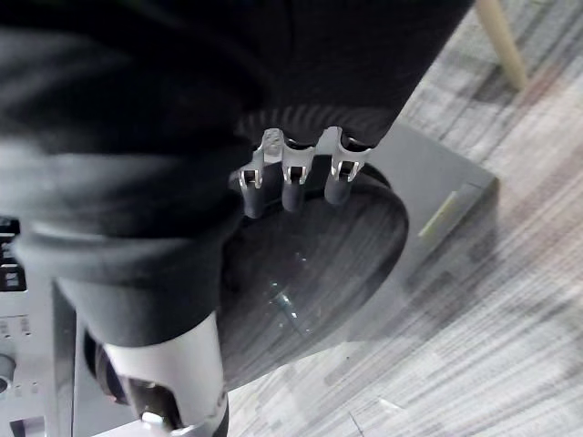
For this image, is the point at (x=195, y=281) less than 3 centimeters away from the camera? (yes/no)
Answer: No
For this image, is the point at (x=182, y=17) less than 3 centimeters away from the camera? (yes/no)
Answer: No
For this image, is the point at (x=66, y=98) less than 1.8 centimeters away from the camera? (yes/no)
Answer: No
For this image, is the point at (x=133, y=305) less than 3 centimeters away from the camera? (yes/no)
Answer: No
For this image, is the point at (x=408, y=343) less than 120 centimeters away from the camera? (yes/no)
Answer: Yes
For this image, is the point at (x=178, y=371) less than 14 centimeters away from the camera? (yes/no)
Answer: Yes
